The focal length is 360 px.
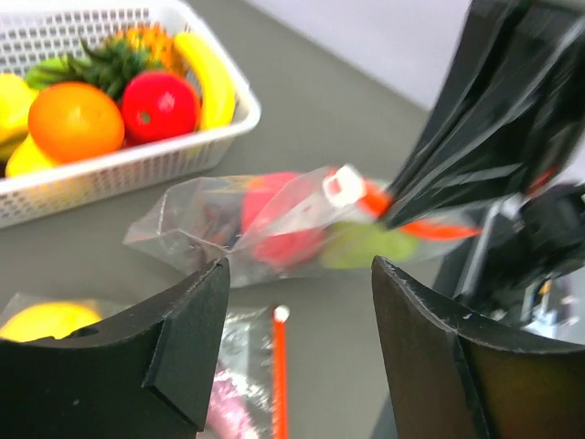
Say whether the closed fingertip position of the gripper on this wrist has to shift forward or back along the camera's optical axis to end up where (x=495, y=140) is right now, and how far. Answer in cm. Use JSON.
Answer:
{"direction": "forward", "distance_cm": 4.4}

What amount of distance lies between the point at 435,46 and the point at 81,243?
65.7 centimetres

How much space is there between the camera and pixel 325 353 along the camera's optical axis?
1.270 feet

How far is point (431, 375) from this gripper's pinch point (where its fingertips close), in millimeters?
76

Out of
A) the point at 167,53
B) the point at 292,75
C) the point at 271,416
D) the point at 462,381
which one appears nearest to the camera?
the point at 462,381

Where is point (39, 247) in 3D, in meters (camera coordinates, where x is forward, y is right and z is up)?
(0.369, -0.269, -0.029)

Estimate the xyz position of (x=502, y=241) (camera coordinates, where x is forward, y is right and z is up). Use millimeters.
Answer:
(527, 305, -33)

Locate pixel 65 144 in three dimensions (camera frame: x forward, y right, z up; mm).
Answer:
(309, -203, 66)

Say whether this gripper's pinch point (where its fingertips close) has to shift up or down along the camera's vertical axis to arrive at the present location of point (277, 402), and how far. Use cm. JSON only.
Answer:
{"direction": "down", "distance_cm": 15.3}

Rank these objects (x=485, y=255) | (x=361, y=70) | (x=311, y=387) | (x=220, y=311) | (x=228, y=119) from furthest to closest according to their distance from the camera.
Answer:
(x=361, y=70) > (x=485, y=255) > (x=228, y=119) > (x=311, y=387) > (x=220, y=311)

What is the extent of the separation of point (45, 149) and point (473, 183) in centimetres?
34.3

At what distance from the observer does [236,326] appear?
1.229 feet

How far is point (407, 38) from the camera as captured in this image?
2.201ft

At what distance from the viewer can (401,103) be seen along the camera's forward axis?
0.67 metres

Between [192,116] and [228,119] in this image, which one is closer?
[192,116]

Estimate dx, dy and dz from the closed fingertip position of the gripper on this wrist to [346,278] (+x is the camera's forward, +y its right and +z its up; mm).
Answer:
(294, 61, -53)

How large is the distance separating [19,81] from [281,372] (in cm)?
41.0

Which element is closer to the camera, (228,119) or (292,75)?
(228,119)

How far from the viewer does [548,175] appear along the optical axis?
198 mm

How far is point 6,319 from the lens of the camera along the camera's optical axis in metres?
0.33

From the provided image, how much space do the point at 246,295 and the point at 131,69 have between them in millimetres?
286

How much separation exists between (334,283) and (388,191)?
9.80 inches

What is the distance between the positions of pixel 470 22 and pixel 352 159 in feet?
1.25

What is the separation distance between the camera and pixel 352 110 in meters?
0.62

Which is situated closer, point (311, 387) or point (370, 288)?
point (311, 387)

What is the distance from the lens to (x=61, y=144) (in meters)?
0.31

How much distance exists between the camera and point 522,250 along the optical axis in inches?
17.59
